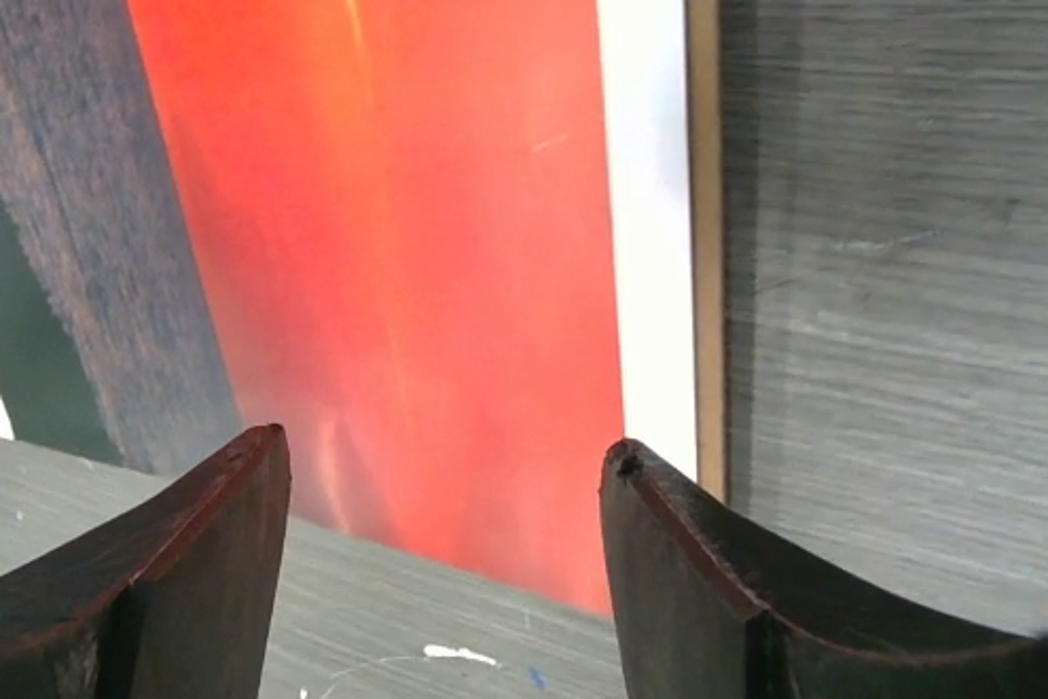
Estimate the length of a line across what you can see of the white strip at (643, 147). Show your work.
True size ≈ 1.6 cm
Endpoints: (608, 149), (687, 146)
Apparent size = √((687 − 608)² + (149 − 146)²) = 79 px
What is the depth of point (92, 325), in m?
0.31
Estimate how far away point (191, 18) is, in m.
0.23
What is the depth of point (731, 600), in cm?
8.2
